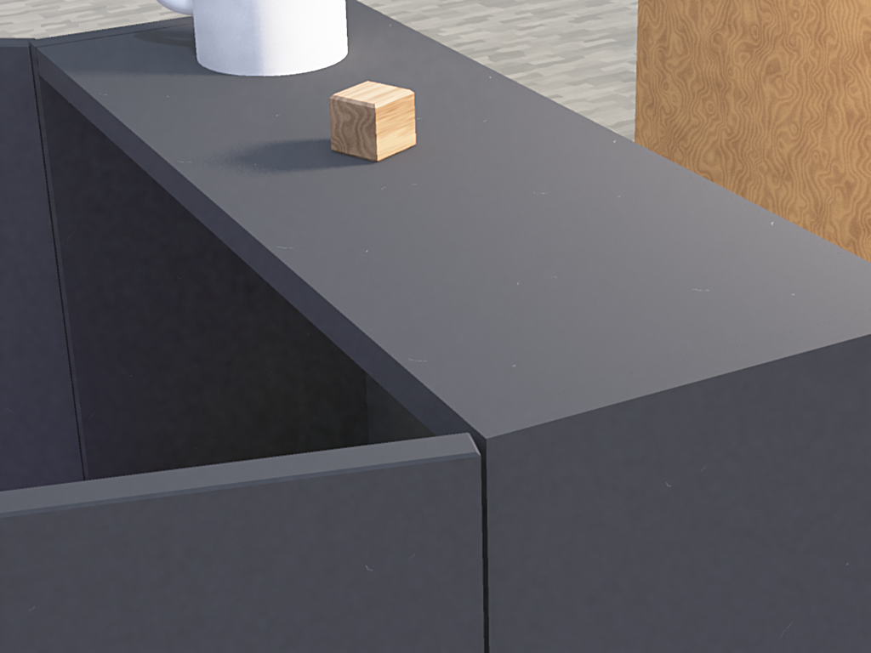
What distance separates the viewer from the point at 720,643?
1.954 ft

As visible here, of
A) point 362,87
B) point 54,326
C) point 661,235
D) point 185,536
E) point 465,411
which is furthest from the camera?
point 54,326

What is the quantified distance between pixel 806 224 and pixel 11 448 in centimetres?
65.7

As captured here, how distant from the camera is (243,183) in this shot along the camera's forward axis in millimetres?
719

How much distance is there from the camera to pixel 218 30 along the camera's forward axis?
0.853 meters

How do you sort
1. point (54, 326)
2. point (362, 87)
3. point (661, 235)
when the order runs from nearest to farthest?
point (661, 235) < point (362, 87) < point (54, 326)

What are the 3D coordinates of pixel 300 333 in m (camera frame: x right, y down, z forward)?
(-0.081, 0.004, 1.050)

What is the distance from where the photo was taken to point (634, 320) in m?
0.589

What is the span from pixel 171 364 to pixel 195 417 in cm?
4.0

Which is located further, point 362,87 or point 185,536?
point 362,87

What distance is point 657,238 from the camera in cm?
65.4

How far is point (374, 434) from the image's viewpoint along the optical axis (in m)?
1.091

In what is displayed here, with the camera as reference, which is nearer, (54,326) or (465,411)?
(465,411)

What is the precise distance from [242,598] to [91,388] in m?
0.508

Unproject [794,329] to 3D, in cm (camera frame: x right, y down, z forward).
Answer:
(11.9, 0.1, 58.0)

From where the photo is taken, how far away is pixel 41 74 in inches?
35.97

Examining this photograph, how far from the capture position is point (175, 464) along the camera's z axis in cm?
104.3

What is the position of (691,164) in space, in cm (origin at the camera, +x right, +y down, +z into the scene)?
(21.5, -13.6, 147.7)

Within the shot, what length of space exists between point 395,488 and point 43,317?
52.2 centimetres

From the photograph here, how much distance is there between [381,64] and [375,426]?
0.954 feet

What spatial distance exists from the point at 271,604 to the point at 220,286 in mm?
514

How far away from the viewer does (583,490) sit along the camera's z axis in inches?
21.30

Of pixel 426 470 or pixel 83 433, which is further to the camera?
pixel 83 433
